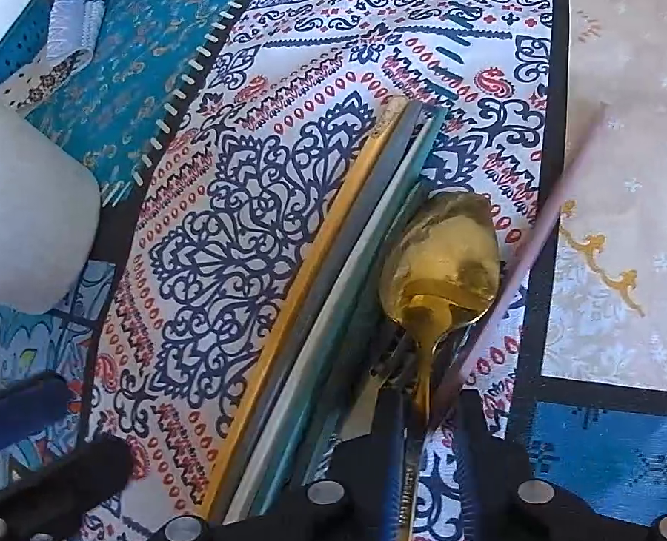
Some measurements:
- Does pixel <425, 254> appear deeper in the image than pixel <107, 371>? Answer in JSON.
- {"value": false}
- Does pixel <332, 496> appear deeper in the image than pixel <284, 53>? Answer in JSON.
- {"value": false}
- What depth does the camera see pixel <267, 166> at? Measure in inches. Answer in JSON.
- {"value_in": 7.0}
